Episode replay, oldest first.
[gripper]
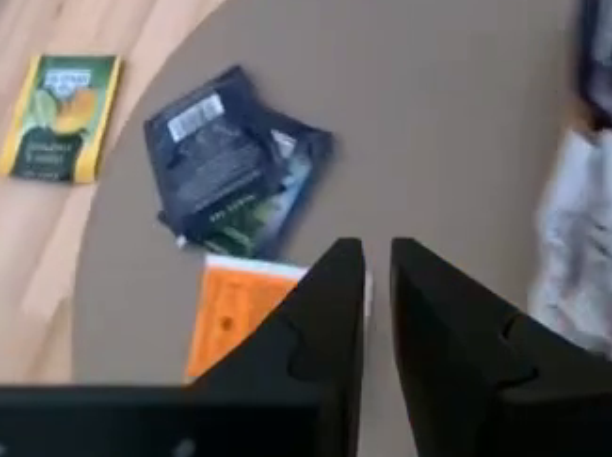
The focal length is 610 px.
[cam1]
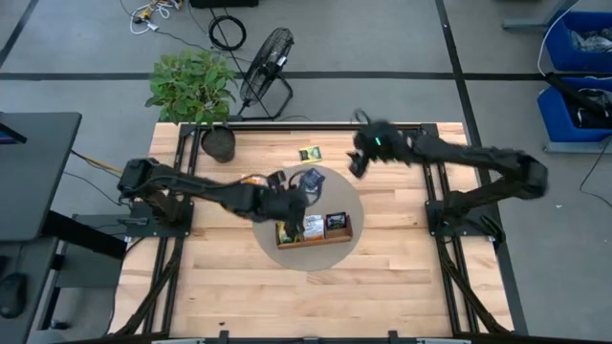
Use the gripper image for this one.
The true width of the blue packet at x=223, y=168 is 6 cm.
